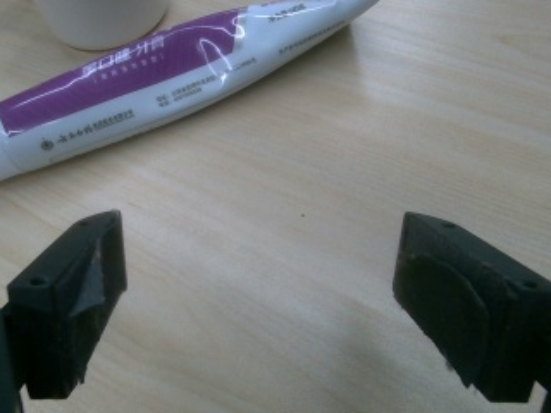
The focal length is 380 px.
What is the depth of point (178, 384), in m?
0.116
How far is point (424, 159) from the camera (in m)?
0.150
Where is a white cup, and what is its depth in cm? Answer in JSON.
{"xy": [95, 24], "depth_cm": 18.6}
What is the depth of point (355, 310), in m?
0.122
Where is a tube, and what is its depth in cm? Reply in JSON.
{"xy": [176, 71], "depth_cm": 15.6}
